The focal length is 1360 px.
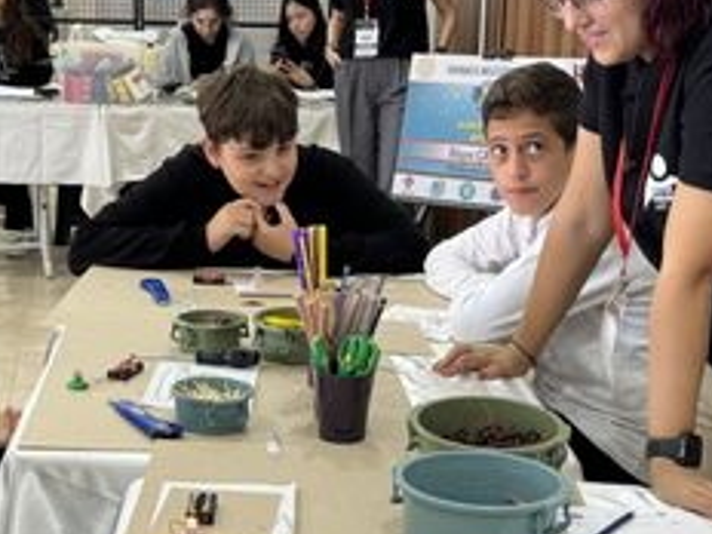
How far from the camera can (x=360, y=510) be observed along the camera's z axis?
5.17 feet

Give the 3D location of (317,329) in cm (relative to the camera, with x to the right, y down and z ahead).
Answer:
(-5, 9, 182)

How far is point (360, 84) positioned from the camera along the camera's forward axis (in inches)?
230

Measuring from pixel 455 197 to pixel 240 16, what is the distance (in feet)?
12.2

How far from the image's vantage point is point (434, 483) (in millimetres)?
1478

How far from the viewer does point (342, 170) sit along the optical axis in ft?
9.85

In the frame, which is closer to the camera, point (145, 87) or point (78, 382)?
point (78, 382)

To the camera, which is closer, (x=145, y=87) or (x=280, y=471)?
(x=280, y=471)

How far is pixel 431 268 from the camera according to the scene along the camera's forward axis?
2.82 metres

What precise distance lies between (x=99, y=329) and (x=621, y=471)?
919mm

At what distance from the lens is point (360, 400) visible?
71.0 inches

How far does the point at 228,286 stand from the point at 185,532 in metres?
1.25

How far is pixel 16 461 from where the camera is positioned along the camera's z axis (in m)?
1.78

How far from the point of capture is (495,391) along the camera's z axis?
6.89 ft

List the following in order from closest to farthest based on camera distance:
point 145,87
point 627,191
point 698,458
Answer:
point 698,458 → point 627,191 → point 145,87

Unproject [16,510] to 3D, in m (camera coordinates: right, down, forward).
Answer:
(-0.45, 0.33, 1.79)

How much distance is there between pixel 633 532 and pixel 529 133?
1.18 m

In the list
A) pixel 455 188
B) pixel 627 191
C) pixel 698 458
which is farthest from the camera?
pixel 455 188

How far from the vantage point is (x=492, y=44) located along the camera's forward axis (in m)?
5.82

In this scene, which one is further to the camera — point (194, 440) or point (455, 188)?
point (455, 188)

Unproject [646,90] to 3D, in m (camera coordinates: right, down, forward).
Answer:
(0.40, -0.25, 1.91)

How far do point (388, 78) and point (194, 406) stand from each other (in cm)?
412

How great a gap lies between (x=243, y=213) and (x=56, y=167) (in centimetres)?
315
